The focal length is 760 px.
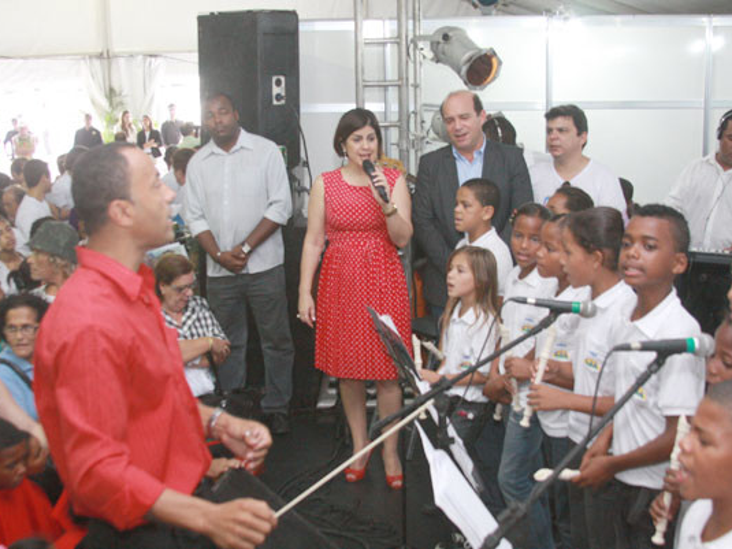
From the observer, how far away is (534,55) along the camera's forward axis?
21.6 ft

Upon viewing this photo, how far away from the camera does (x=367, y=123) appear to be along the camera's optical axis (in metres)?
3.36

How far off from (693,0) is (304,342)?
19.9 feet

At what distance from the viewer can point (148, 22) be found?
11.8 meters

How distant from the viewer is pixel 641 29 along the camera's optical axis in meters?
6.59

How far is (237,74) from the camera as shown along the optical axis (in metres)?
4.81

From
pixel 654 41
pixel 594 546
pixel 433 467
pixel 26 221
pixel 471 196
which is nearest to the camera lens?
pixel 433 467

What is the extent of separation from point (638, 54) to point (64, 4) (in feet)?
29.3

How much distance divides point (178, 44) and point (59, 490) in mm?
10431

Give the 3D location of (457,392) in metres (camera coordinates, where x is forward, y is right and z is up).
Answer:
(2.92, 0.35, -0.45)

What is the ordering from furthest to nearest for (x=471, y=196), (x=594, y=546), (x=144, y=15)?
(x=144, y=15) > (x=471, y=196) > (x=594, y=546)

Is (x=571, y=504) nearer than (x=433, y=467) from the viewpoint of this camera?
No

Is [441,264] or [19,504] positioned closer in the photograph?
[19,504]

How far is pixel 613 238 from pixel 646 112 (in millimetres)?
4879

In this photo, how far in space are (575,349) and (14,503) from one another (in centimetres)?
182

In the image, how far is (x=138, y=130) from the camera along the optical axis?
1225cm

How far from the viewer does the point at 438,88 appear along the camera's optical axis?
6602 mm

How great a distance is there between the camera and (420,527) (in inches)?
127

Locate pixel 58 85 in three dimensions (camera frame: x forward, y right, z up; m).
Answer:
(12.37, -5.04, 3.09)

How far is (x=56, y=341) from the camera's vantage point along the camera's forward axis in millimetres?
1428

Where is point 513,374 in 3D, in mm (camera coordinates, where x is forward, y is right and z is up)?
(2522, 489, -331)

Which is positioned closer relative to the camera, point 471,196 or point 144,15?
point 471,196

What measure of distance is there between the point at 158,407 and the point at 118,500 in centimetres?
23
